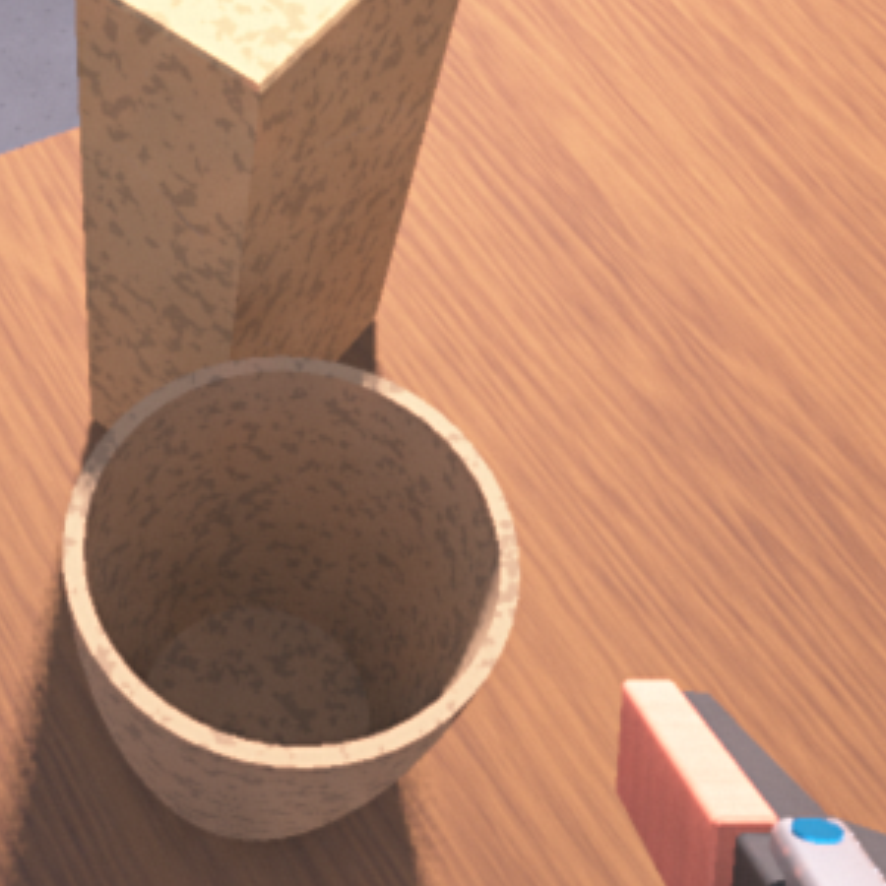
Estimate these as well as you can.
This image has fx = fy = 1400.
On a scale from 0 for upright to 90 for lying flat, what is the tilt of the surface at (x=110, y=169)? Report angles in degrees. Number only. 0
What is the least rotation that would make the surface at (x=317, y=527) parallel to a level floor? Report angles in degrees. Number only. 81
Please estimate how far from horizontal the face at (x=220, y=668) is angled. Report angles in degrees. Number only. 0
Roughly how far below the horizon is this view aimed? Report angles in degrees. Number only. 57
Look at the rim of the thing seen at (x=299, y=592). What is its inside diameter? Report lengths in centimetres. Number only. 6.6
